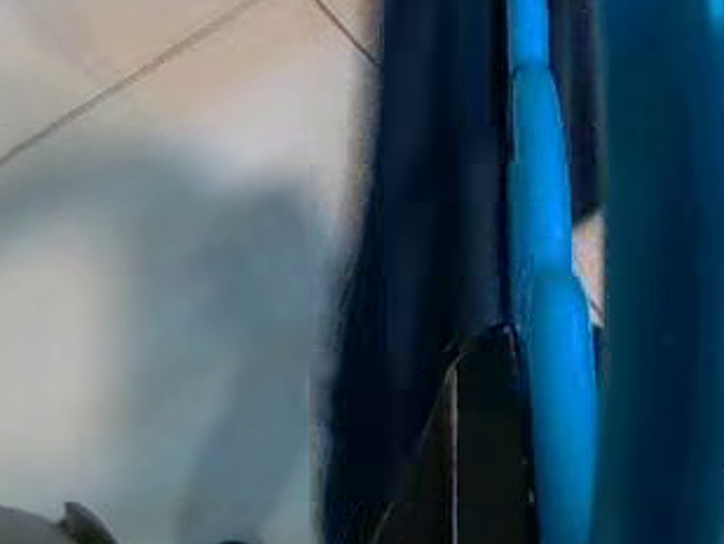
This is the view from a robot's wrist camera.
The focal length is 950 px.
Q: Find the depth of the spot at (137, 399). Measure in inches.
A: 34.4
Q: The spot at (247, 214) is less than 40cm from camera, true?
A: no
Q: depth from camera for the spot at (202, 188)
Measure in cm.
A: 93.0
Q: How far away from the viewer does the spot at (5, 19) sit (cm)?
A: 100.0
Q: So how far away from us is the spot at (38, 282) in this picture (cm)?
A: 91.1
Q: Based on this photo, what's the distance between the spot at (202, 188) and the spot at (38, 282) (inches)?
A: 6.8
